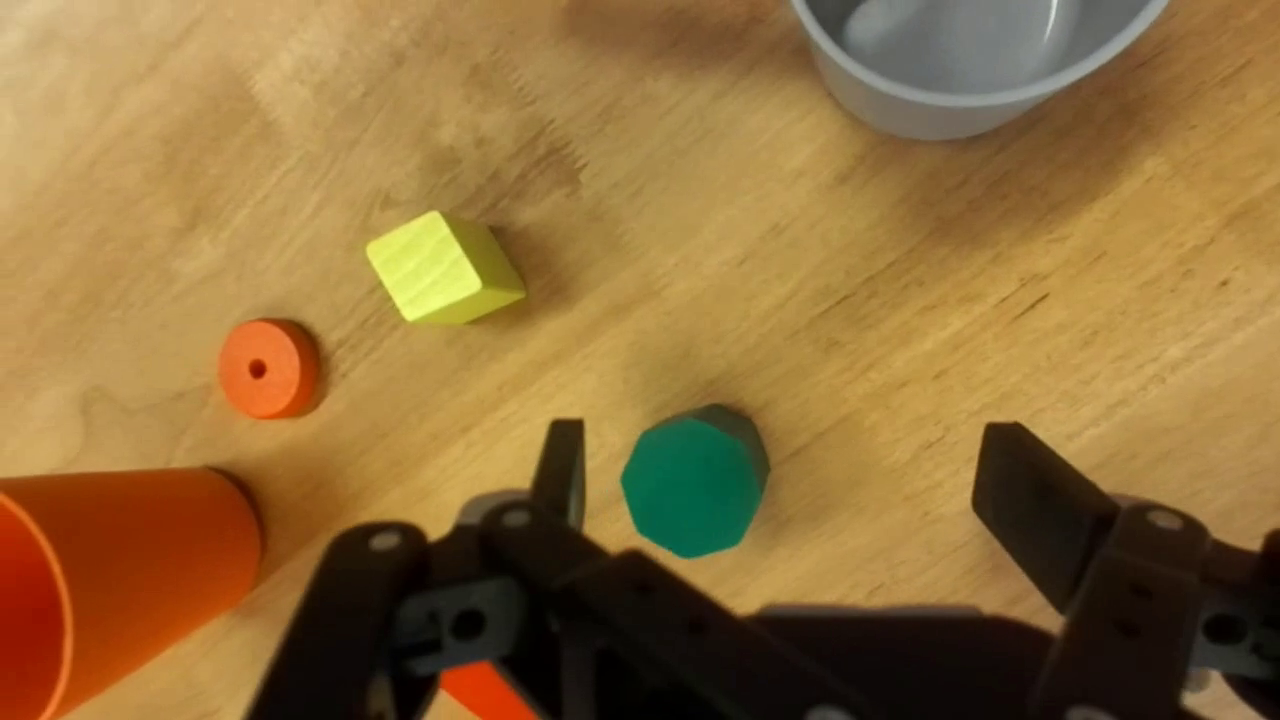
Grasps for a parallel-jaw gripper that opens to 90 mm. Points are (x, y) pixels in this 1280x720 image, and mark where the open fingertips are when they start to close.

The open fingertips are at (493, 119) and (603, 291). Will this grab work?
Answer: No

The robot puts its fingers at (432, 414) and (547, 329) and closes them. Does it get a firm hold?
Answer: No

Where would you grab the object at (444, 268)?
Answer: [[422, 169], [525, 375]]

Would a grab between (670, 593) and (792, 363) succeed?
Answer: Yes

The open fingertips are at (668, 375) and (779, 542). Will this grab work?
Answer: Yes

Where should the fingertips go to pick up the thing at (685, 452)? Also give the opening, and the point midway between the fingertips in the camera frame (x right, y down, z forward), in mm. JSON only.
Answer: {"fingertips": [[632, 401], [781, 539]], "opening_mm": 62, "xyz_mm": [19, 32, 227]}

